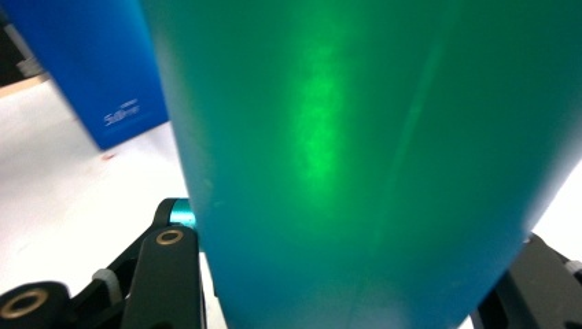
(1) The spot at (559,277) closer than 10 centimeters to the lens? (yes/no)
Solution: yes
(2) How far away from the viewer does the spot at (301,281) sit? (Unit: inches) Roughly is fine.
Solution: 2 inches
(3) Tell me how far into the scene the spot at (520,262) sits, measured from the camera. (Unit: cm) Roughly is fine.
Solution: 7 centimeters
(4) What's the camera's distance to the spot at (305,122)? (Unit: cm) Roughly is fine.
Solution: 4 centimeters
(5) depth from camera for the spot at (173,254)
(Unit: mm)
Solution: 72 millimeters
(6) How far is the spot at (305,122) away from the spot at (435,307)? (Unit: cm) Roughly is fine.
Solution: 5 centimeters
